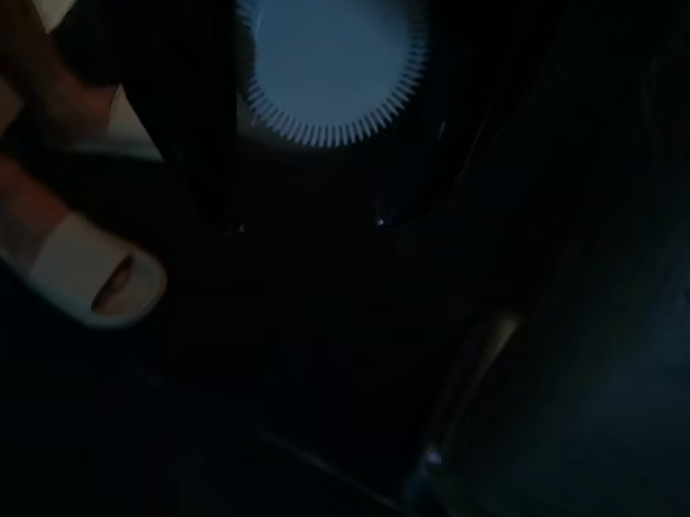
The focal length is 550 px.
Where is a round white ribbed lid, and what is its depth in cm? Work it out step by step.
Location: (332, 44)
Edge pixels: (238, 47), (429, 47)
Size in the image = 429 - 238 = 191 px
Physical size: about 2.6 cm
Distance from the camera = focal length * physical size / size in the image = 550 * 2.6 / 191 = 7.5 cm
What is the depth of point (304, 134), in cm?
8.3
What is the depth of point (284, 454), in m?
0.548
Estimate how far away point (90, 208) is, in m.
0.637
